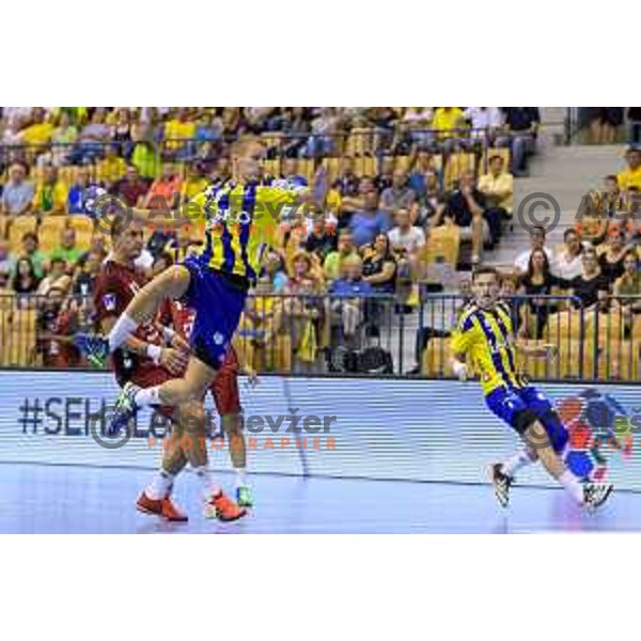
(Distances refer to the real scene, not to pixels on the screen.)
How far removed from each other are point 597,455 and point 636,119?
4540mm

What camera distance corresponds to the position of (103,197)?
13.8 metres

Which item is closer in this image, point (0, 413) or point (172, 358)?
point (172, 358)

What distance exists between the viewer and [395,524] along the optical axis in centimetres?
1198

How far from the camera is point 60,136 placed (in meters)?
20.3

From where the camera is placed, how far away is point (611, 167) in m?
17.2

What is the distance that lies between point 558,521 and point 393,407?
2.89m

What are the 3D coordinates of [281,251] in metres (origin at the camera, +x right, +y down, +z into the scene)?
(-0.35, -0.61, 16.98)

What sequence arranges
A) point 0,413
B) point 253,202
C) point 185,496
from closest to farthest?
point 253,202 < point 185,496 < point 0,413

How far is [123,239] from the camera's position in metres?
12.2

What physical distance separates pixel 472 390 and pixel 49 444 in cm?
373

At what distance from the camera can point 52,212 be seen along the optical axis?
744 inches

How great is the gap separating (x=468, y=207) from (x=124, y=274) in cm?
528

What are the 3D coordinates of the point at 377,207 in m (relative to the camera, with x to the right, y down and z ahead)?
(0.50, -0.99, 16.89)

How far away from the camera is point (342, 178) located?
56.9 feet

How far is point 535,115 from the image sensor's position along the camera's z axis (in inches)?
698

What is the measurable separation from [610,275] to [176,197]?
4636 millimetres

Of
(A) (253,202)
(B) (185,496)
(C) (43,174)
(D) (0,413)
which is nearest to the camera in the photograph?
(A) (253,202)

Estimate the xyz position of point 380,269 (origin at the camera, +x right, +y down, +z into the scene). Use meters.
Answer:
(0.51, -0.43, 16.03)

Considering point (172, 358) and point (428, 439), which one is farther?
point (428, 439)

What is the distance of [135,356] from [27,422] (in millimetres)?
4252

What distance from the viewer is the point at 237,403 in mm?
13172
